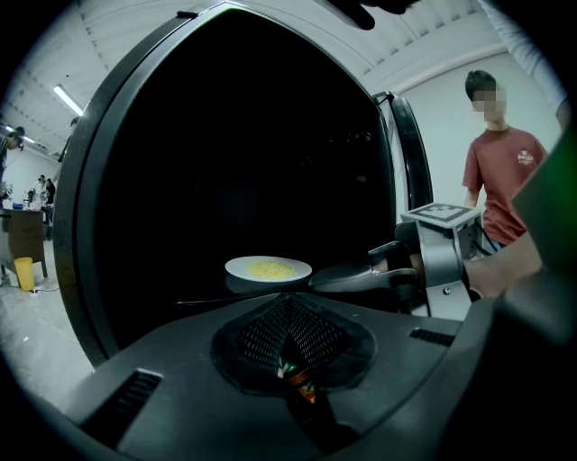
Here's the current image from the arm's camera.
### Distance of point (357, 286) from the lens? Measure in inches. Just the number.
4.0

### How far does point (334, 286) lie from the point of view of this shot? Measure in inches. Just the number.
4.5

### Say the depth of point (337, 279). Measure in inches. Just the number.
4.4

